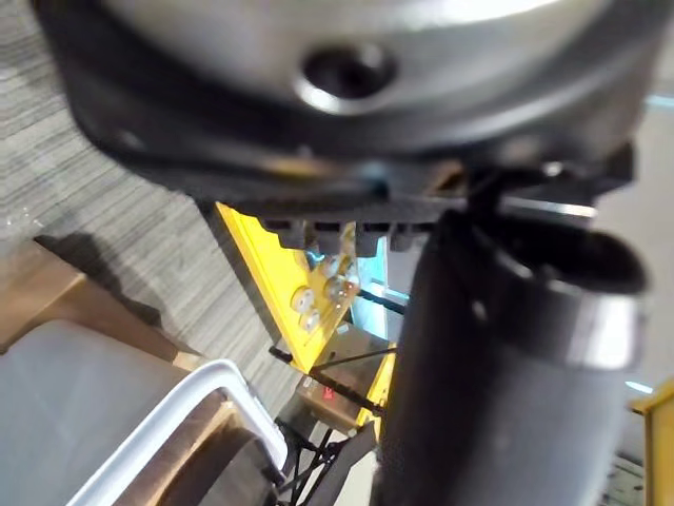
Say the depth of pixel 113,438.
about 316 mm

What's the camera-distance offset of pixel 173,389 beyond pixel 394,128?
about 295 mm

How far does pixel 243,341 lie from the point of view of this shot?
about 1379 mm

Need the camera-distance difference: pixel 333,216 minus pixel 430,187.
about 24 mm

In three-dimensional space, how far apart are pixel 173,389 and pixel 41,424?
about 164 mm

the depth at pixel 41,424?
about 348 mm

